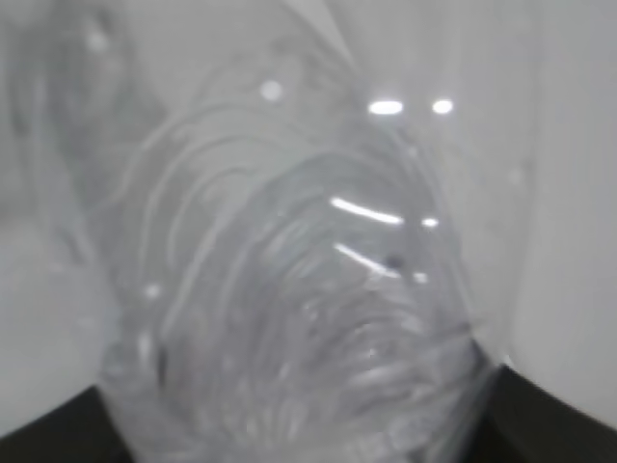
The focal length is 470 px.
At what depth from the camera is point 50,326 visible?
0.22 metres

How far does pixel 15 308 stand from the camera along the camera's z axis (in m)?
0.21

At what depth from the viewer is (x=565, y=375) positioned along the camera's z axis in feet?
1.35

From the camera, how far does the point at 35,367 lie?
8.25 inches

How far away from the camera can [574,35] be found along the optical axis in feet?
1.24

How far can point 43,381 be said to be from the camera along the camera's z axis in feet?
0.69

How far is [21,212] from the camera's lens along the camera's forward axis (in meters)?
0.23

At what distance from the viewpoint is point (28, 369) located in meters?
0.21

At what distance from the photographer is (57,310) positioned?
224 mm
